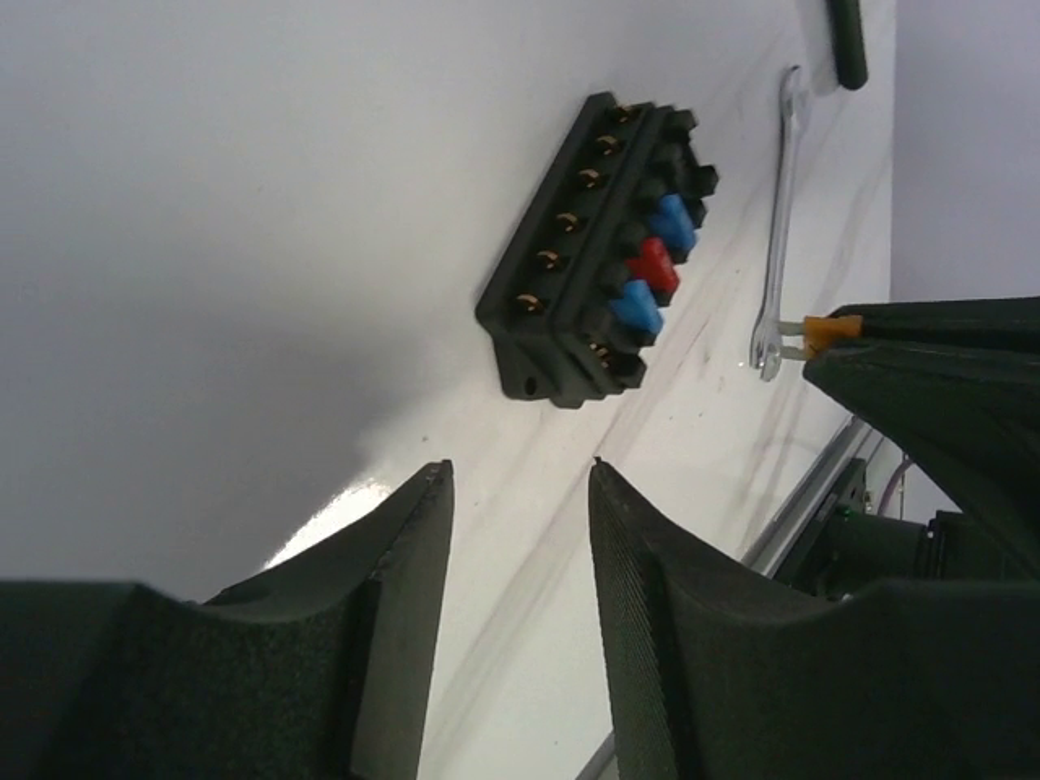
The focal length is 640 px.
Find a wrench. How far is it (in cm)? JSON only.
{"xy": [767, 345], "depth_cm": 34.9}
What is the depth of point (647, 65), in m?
0.237
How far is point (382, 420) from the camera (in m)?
0.157
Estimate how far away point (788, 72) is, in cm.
34.9
